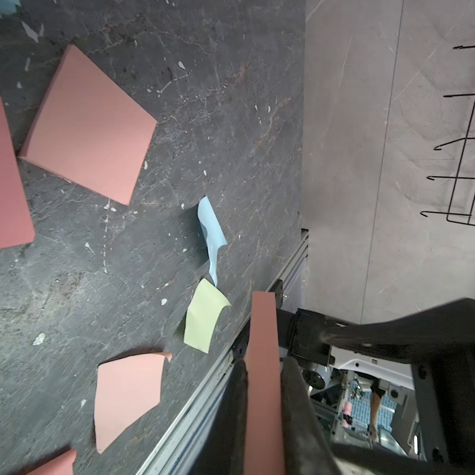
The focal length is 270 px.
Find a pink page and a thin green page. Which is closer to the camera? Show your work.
Pink page: pixel (90, 132), depth ≈ 18.6 cm
Thin green page: pixel (209, 301), depth ≈ 35.6 cm
Depths: 18.6 < 35.6
Closer: pink page
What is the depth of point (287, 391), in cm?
6.9
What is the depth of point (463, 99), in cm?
52.2
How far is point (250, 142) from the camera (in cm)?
40.1
